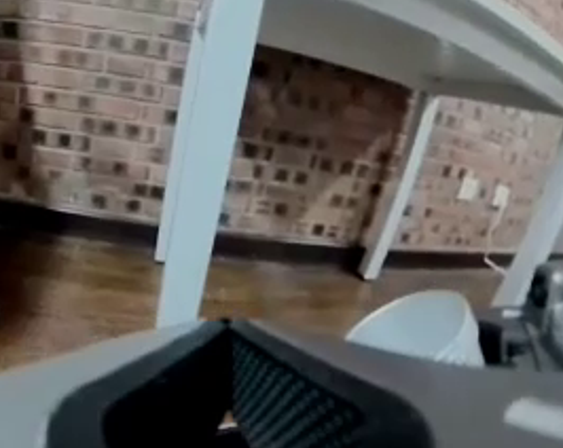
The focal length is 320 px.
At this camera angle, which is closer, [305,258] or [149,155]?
[149,155]

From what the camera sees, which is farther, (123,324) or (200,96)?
(123,324)

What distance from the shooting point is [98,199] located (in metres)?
0.784

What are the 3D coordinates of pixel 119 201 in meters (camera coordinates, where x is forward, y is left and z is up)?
(0.806, 0.446, 0.052)

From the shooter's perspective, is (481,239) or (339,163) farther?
(481,239)

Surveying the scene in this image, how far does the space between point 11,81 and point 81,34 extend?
231mm

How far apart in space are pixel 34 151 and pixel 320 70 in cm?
82.5

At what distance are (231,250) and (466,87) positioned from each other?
782mm

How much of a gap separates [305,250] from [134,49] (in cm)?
79.4

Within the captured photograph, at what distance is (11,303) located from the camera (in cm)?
51.7

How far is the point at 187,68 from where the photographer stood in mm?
651

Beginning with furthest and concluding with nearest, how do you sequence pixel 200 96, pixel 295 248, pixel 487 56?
pixel 295 248 > pixel 487 56 > pixel 200 96

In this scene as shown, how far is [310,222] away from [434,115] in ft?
1.781

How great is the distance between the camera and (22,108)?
607mm

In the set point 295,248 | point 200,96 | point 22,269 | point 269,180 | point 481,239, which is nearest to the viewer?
point 200,96

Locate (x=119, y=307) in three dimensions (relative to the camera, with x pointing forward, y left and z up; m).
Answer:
(0.647, 0.349, -0.198)

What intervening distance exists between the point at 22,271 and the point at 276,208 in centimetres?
71.7

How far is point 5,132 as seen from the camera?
61.4cm

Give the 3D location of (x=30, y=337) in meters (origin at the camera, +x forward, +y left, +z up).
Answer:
(0.481, 0.456, -0.239)

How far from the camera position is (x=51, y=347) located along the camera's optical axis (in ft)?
1.604

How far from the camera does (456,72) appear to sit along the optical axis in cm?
58.0

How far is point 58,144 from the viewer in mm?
682

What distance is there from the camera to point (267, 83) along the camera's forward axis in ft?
2.607
